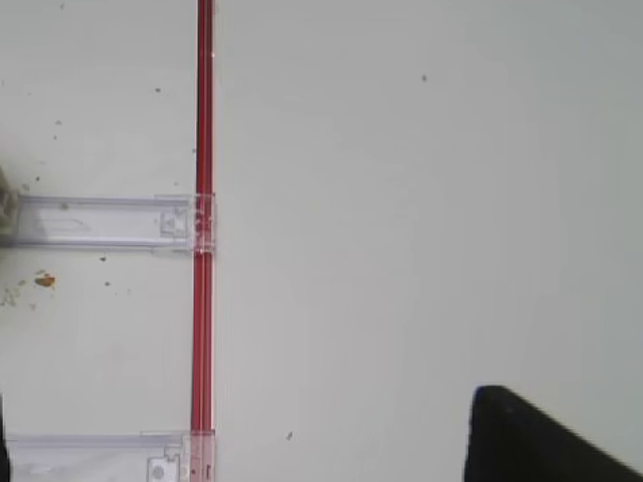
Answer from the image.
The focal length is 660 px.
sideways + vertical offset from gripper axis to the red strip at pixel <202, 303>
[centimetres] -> 1.8 cm left, then 8.6 cm down
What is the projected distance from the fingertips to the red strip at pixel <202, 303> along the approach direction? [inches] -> roughly 9.1 in
